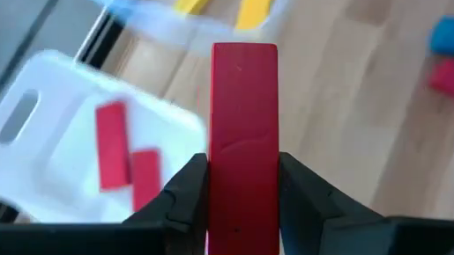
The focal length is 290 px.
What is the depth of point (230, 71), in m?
0.10
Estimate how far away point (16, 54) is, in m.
1.59
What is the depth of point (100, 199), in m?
0.30
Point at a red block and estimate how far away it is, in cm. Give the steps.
Location: (244, 179)
Endpoints: (209, 150), (279, 150)
Apparent span = 279 − 209 = 70 px
Real span ≈ 2.4 cm
Distance from the camera = focal length × real span / apparent span = 290 × 2.4 / 70 = 9.9 cm
